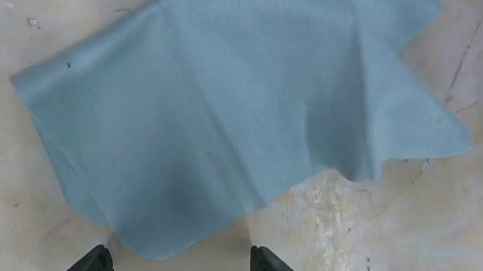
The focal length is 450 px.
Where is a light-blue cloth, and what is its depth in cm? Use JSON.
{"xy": [257, 78], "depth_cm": 13.8}
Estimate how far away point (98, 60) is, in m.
0.14
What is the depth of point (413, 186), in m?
0.15
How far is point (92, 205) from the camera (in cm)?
14.8
